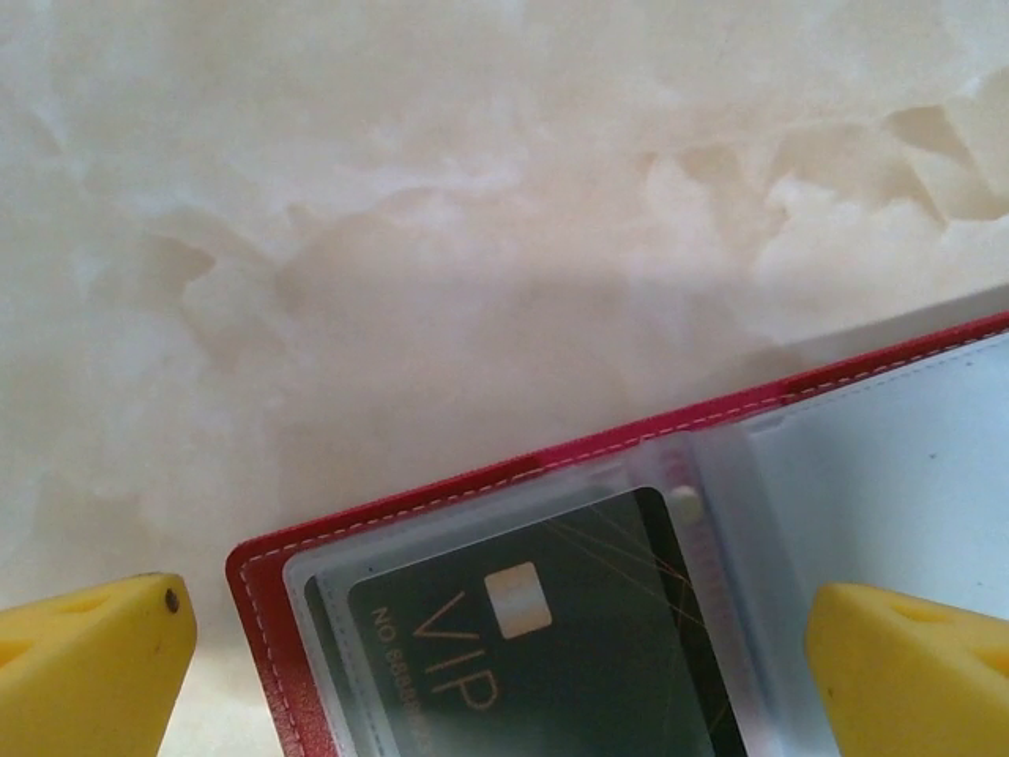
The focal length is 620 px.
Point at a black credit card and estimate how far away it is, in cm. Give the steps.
Location: (552, 637)
Opposite edges: (389, 718), (701, 618)
Size in the image = √((701 − 389)² + (718 − 618)²) = 328 px
Real size ≈ 5.3 cm
Depth = focal length × real size / size in the image = 620 × 5.3 / 328 = 10.0 cm
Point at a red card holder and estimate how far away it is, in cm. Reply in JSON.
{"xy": [751, 421], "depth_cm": 10.2}
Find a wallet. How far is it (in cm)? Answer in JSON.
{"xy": [596, 595], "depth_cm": 9.8}
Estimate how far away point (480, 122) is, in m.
0.109
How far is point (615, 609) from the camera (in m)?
0.098
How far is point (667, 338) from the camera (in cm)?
10.9
